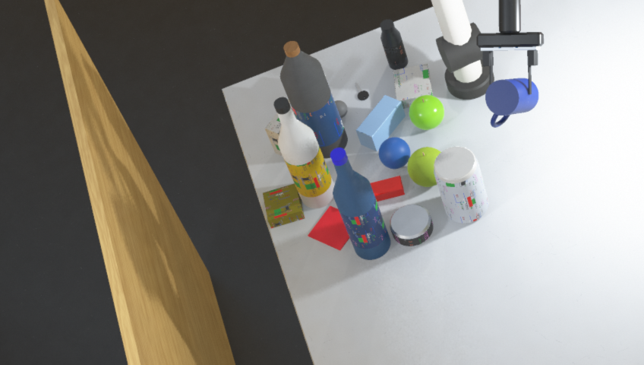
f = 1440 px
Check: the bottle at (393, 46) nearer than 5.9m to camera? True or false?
True
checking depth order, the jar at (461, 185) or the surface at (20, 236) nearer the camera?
The nearer one is the jar at (461, 185).
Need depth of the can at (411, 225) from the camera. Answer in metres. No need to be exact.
The camera is 2.9m from the can at (411, 225).
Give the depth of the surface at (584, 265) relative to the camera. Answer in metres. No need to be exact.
2.8m.
